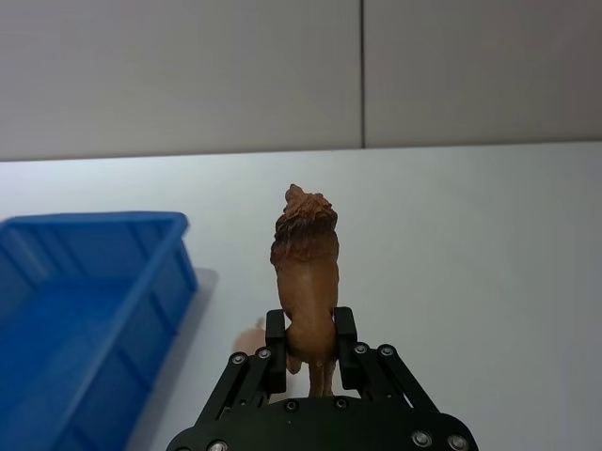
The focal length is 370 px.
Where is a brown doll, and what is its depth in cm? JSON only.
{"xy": [306, 253], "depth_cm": 15.4}
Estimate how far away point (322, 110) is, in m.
0.497
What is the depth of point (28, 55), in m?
0.517
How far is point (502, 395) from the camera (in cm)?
23.4
